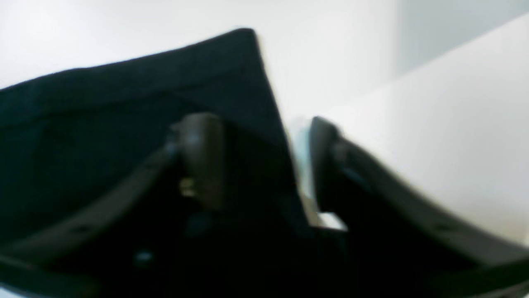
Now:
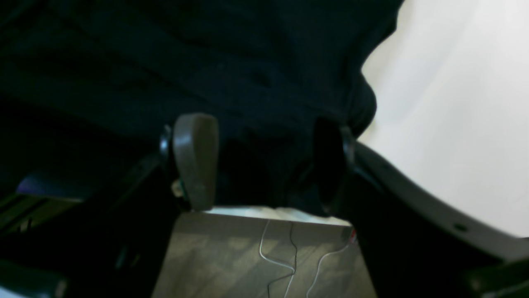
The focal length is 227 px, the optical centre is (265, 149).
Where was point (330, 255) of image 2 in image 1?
out of view
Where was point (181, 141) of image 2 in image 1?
moved
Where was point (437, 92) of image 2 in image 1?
out of view
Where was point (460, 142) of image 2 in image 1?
out of view
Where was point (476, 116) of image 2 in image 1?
out of view
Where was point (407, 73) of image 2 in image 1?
out of view
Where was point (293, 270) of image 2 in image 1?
out of view
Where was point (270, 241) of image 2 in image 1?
out of view
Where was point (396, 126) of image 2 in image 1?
out of view
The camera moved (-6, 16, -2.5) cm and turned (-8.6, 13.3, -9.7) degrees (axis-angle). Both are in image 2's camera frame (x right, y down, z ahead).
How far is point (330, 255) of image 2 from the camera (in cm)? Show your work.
Match in image 1: out of view, so can't triangulate
Depth: about 116.0 cm
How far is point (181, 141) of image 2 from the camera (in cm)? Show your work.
Match in image 1: it moved, so can't triangulate
Depth: about 7.9 cm
